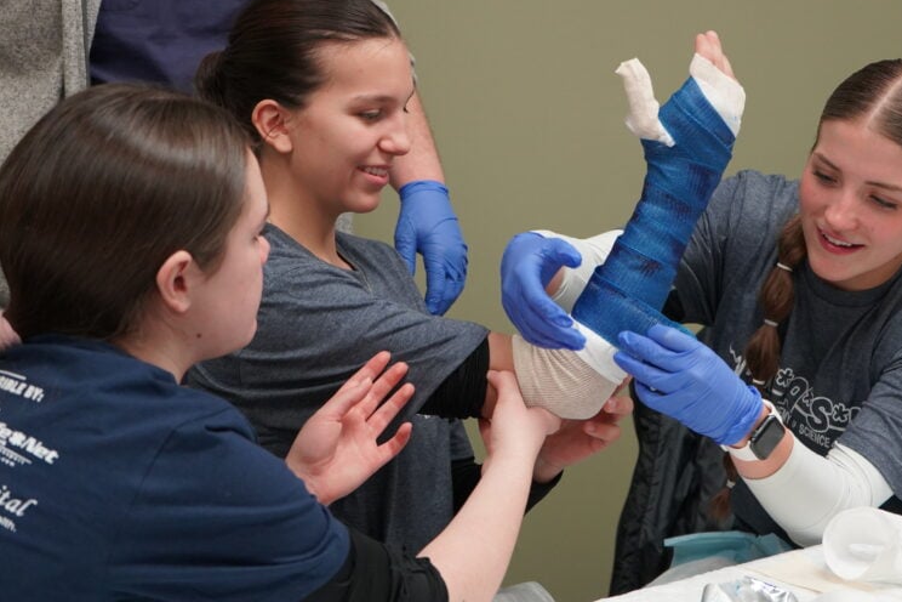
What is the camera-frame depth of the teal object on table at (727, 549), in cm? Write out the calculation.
Edge pixels: (666, 548), (789, 543)
Real size across the view ≈ 15.2 cm
Size in the image = √((789 - 666)² + (548 - 543)²) = 123 px
Focal length ≈ 1330 px
Distance = focal length · real size / size in the image = 1330 · 15.2 / 123 = 164.4 cm
